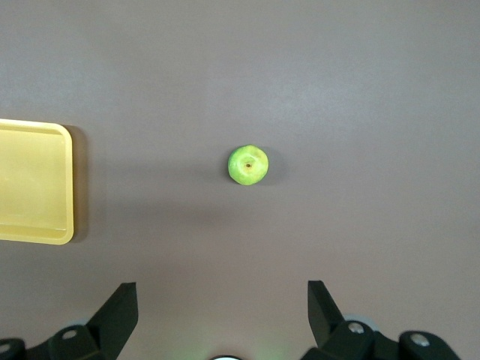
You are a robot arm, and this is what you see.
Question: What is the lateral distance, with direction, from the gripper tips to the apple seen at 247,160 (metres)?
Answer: 0.026 metres to the right, more or less.

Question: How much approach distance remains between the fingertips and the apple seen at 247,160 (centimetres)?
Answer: About 39.5 centimetres along the axis.

